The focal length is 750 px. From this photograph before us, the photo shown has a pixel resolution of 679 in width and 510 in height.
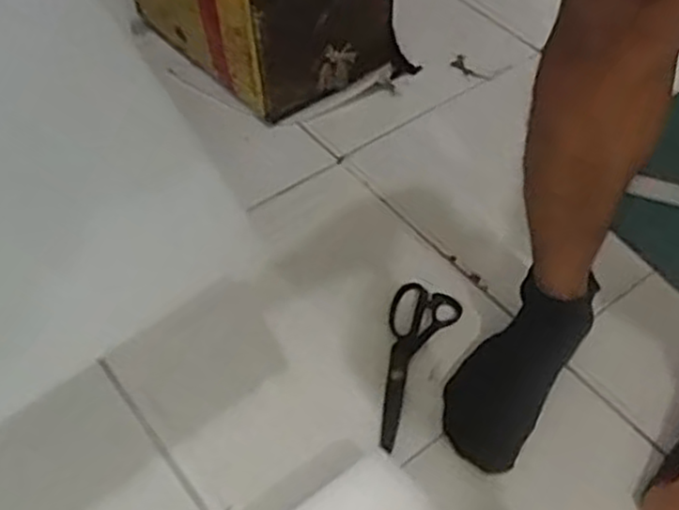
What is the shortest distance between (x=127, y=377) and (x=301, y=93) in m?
0.475

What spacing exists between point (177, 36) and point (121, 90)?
2.300 feet

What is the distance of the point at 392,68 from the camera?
3.746ft

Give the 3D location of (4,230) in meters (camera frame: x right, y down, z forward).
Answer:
(-0.210, -0.014, 0.490)

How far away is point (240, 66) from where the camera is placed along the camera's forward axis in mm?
1040

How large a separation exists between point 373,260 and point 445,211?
117 mm

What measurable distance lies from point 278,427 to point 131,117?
38.1 centimetres

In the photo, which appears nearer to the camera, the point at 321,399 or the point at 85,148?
the point at 85,148

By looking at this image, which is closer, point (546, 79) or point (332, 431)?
point (546, 79)

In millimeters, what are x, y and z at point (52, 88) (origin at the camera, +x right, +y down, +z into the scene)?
(-178, -102, 487)

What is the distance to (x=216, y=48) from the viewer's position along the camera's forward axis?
3.501ft

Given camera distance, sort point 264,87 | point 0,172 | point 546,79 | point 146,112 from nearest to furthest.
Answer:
point 0,172
point 146,112
point 546,79
point 264,87

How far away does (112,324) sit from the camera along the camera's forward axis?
57.6 cm

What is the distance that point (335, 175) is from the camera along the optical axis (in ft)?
3.410

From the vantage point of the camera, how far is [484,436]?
2.473 feet

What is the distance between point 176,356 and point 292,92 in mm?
415

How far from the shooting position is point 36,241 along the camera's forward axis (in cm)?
50.8

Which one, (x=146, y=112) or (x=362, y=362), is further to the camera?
(x=362, y=362)

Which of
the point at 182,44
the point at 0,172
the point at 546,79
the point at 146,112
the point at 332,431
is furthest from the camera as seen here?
the point at 182,44

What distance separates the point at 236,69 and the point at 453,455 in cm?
60.3

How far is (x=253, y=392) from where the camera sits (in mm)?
821

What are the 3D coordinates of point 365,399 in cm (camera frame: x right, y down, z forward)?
(2.8, 15.5, 79.3)

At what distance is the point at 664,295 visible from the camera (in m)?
0.867
